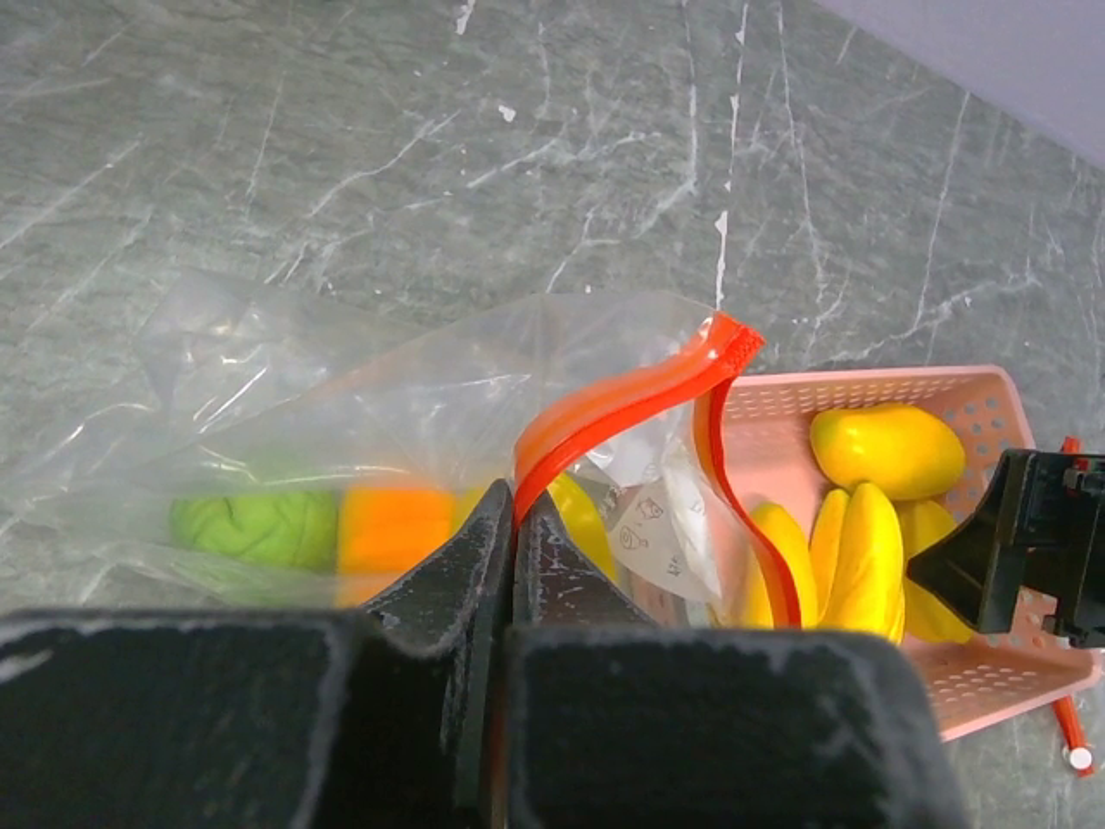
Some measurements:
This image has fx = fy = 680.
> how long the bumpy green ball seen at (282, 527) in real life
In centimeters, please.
My estimate is 7.7 cm.
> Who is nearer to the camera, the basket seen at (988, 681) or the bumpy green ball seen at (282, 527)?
The bumpy green ball.
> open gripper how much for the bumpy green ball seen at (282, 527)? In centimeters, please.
My estimate is 3.3 cm.
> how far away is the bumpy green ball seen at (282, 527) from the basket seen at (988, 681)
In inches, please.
About 17.2 in apart.
